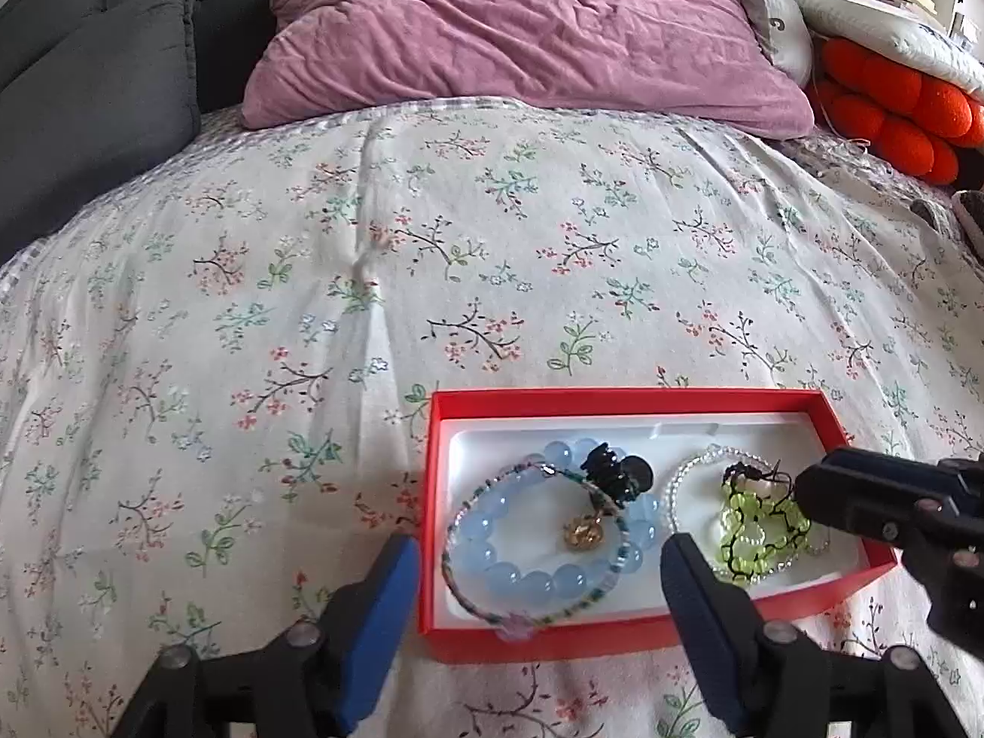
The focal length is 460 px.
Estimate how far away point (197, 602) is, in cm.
15.5
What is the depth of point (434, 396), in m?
0.173
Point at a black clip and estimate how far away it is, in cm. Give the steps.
Location: (618, 472)
Edge pixels: (591, 451), (644, 493)
Span in the image = √((644 − 591)² + (493 − 451)²) = 68 px
True span ≈ 2.5 cm
Distance from the camera = focal length × true span / span in the image = 460 × 2.5 / 68 = 16.9 cm
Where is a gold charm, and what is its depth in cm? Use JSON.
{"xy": [584, 532], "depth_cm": 16.1}
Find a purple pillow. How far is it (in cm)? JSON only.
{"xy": [526, 35], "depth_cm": 42.1}
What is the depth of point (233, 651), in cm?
14.6
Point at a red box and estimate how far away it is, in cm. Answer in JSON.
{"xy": [618, 402], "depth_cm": 18.4}
